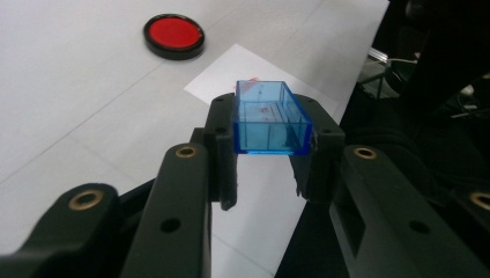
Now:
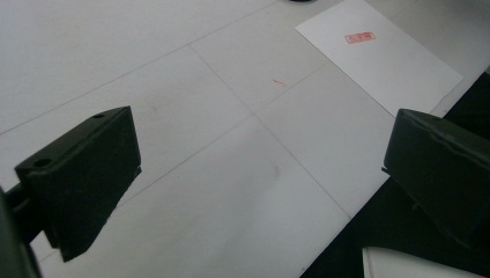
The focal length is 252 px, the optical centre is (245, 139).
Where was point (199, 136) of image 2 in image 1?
hidden
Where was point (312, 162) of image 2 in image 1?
[226, 228]
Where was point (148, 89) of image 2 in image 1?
[23, 203]
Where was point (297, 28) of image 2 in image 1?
[186, 88]
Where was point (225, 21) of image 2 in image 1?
[108, 97]
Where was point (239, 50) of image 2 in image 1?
[129, 126]
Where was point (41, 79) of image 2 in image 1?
out of view
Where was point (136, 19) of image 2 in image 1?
out of view
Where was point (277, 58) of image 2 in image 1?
[171, 125]
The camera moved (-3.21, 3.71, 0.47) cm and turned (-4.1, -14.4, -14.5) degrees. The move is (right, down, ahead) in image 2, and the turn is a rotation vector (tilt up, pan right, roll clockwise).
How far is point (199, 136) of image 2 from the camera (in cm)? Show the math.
Match in image 1: hidden, so can't triangulate
Depth by eye ≈ 19.1 cm
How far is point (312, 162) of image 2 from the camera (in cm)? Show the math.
Match in image 1: (226, 228)
Lens distortion: small
Without the rotation = (226, 228) rotated by (4.1, 14.4, 14.5) degrees = (270, 209)
Parallax in y = 209 - 162 = 47 px
Pixels from centre = 209 - 139 = 70 px
Depth = (focal length · move down - pixels from centre · move ahead) / parallax = (252 · 3.71 - 70 · 0.47) / 47 = (934.92 - 32.9) / 47 = 902.02 / 47 = 19.2 cm
